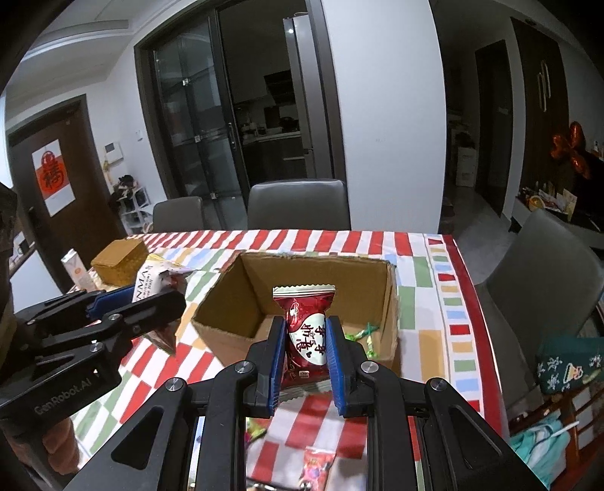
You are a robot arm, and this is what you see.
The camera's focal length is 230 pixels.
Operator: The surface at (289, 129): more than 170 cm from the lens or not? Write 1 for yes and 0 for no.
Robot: 1
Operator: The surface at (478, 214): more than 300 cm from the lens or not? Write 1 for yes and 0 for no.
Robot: 0
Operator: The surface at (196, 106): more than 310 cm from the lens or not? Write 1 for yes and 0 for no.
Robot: 0
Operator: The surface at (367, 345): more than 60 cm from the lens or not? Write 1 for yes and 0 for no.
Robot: 0
